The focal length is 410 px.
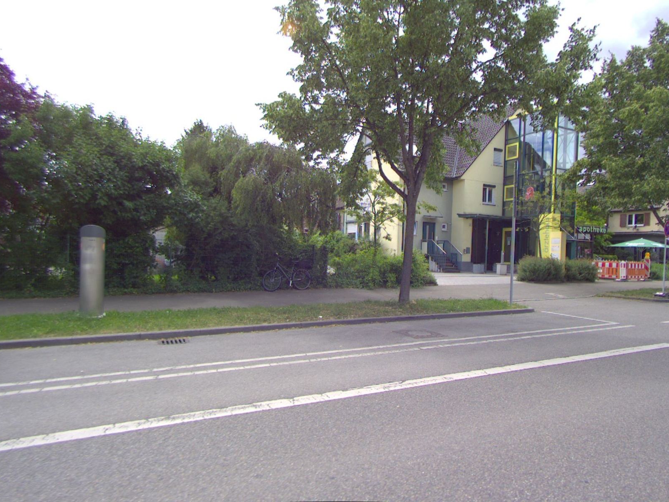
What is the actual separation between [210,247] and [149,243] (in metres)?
2.78

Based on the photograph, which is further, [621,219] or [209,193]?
[621,219]

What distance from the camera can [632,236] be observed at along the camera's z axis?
38876 mm

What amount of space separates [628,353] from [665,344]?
128 cm

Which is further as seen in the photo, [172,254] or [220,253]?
[172,254]

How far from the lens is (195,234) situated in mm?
13189

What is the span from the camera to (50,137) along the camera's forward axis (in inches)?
448

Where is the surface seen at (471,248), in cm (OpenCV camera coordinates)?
(943, -17, 2832)

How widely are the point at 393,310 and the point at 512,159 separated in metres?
5.83

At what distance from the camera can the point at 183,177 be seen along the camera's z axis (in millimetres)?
13558

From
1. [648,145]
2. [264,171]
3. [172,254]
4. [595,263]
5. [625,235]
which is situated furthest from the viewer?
[625,235]

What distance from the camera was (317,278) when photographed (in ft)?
47.3

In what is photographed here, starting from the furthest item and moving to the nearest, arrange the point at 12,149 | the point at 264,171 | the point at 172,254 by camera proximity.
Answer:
the point at 172,254, the point at 264,171, the point at 12,149

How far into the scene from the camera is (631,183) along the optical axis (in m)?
16.0

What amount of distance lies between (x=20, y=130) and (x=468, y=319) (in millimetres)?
11364

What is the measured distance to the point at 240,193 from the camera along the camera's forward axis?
39.3 ft

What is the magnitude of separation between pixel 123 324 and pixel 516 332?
7474 mm

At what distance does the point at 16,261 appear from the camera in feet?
38.5

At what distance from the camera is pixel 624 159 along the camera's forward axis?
1688cm

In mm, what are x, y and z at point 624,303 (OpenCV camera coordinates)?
(9386, 1650, 13204)

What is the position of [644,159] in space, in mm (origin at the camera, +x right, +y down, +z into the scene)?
(12774, -3636, 16830)

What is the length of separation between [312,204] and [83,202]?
7743mm

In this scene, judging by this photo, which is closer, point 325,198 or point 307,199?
point 325,198
